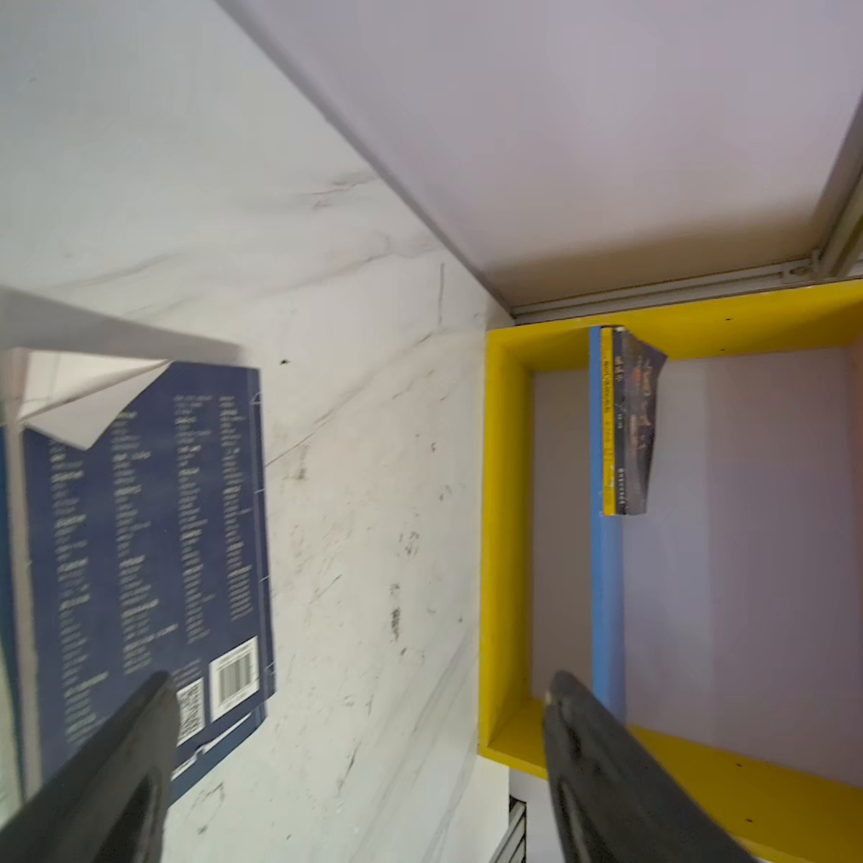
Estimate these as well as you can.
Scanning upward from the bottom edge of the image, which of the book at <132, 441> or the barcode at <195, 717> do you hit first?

the barcode

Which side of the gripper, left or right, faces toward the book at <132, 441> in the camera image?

left

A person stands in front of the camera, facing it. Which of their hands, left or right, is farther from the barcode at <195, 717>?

left

